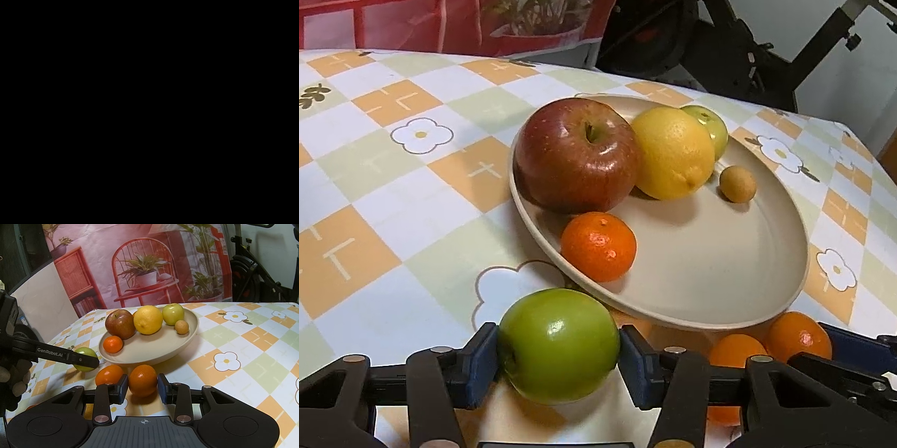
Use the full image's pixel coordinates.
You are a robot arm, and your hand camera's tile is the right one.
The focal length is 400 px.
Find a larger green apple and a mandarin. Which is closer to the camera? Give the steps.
Larger green apple: pixel (560, 345), depth ≈ 12.6 cm
Mandarin: pixel (599, 246), depth ≈ 18.4 cm
Comparison: 12.6 < 18.4
Answer: larger green apple
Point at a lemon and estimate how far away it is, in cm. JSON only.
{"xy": [674, 153], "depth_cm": 21.1}
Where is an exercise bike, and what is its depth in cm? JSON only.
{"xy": [717, 47], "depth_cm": 104.3}
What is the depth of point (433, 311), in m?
0.179
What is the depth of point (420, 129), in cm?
26.3
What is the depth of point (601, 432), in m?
0.156
